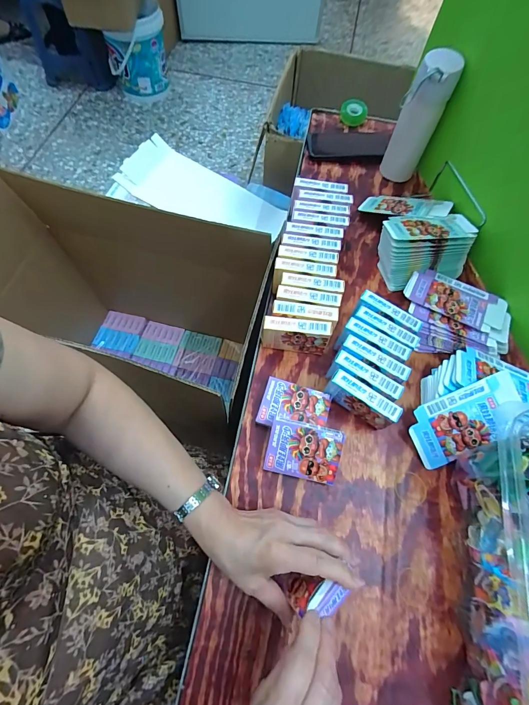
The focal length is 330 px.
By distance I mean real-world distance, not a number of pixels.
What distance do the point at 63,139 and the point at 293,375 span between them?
1.932 metres

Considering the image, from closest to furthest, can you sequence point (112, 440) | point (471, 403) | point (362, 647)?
point (112, 440) < point (362, 647) < point (471, 403)

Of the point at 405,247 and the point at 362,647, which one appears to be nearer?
the point at 362,647

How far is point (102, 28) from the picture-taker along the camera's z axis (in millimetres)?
1510

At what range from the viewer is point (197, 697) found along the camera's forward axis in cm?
34.5

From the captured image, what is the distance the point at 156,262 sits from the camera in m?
0.771

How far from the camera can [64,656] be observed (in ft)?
0.900

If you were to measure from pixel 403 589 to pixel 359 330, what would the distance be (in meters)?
0.321

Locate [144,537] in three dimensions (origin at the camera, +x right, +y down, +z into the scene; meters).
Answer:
(-0.141, 0.218, 0.384)

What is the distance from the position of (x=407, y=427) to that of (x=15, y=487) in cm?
43.6

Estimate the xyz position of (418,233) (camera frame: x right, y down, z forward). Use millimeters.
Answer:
(245, -189, 518)

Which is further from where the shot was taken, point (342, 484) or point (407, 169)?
point (407, 169)

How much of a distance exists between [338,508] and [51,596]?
318 millimetres

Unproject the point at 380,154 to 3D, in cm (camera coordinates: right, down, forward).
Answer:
(24.1, -41.2, 68.1)

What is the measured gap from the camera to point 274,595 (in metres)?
0.320

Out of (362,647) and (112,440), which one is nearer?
(112,440)

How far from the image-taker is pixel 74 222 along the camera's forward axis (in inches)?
28.32

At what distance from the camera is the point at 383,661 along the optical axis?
1.184 ft

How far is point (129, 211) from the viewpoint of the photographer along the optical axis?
606 millimetres

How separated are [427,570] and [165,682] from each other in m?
0.334

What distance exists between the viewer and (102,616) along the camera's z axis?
307mm

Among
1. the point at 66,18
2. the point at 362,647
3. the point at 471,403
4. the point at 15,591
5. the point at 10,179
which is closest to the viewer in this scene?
the point at 15,591

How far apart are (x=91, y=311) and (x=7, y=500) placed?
1.015 meters
